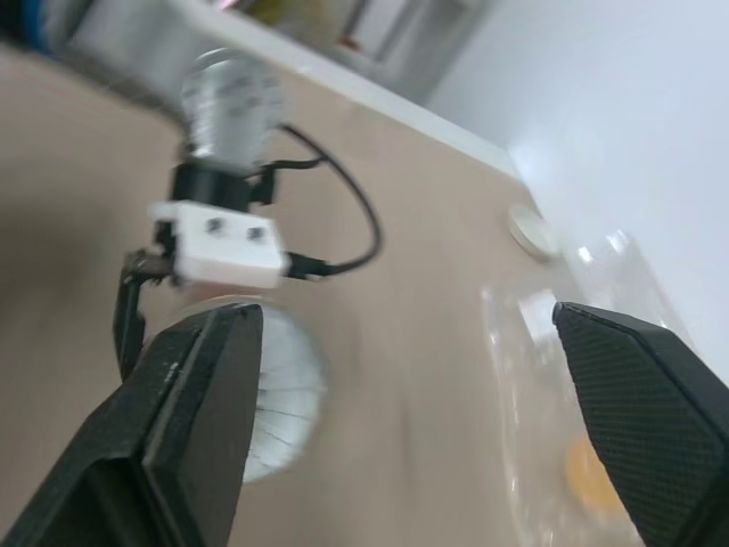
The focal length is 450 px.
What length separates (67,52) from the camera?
21.9 centimetres

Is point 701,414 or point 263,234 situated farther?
point 263,234

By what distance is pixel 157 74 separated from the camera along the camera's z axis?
0.22m

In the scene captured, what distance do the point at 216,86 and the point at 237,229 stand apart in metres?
0.08

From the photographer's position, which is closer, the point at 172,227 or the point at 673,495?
the point at 673,495

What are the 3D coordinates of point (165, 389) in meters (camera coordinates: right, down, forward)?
(-0.028, 0.016, 0.062)

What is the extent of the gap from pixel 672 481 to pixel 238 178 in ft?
0.76

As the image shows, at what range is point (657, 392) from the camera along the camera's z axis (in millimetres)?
68

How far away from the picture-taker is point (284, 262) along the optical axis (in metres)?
0.21

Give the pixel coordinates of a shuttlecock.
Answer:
(280, 399)

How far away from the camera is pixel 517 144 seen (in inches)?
35.03

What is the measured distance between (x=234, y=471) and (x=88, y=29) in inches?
9.18

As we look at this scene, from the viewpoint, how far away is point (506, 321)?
1.668 feet

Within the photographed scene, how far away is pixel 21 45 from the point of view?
0.23 m

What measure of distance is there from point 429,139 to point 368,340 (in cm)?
48.3

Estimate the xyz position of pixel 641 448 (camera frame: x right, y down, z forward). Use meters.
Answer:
(0.045, 0.029, 0.072)

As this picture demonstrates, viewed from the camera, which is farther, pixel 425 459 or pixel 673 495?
pixel 425 459

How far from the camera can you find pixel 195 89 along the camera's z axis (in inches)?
9.09
